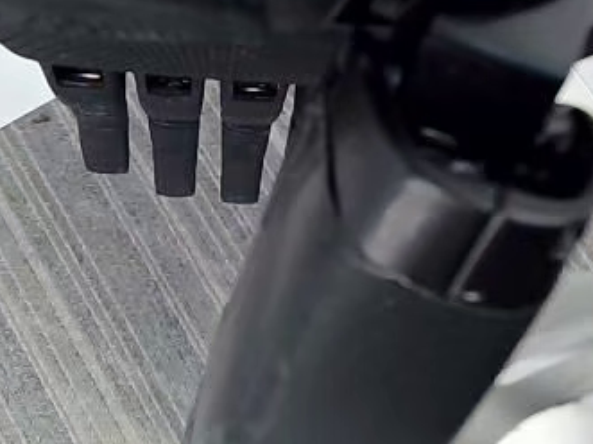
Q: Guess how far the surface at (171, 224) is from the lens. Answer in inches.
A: 25.9
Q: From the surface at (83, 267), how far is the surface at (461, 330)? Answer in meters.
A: 0.651
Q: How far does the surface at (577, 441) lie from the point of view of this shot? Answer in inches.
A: 3.3
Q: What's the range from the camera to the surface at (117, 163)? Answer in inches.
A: 5.5
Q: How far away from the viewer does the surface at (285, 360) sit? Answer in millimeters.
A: 68
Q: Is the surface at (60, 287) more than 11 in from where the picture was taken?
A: yes
